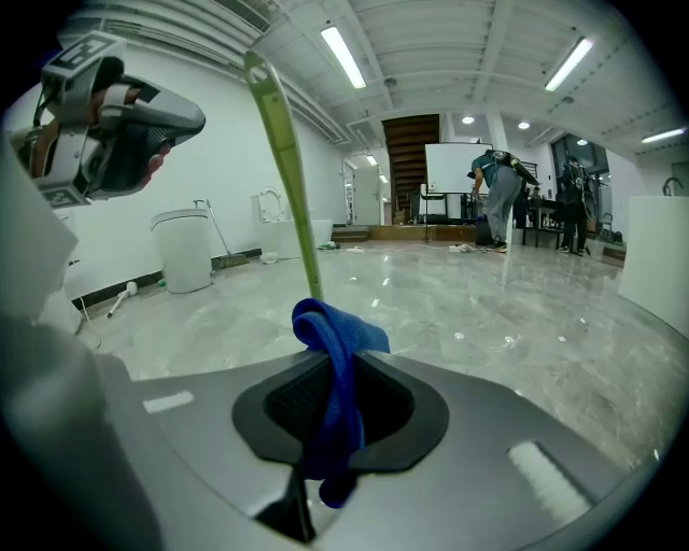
What depth would a depth sensor at the camera report for the point at (x=296, y=293) in metres?
Answer:
0.703
Which is farther from the spot the photo was taken from, the toilet brush @ (x=283, y=161) or the point at (x=450, y=253)?
Answer:
point at (x=450, y=253)
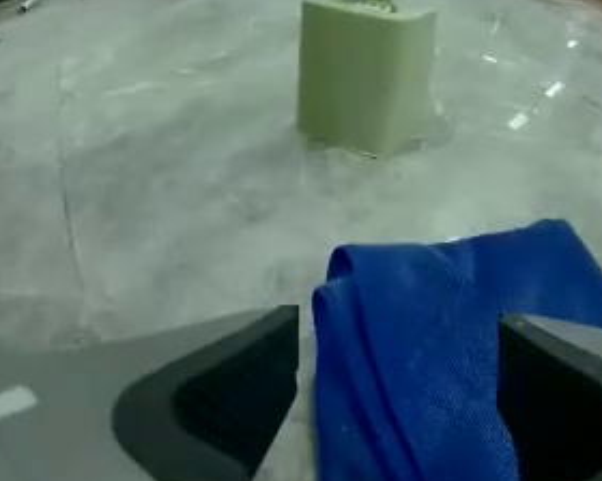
What depth would a depth sensor at the camera report for the floor @ (x=93, y=177) in metres?
Answer:
0.248
Which is farther from the spot the photo was taken from, the point at (x=564, y=275) or the point at (x=302, y=121)?
Answer:
point at (x=302, y=121)
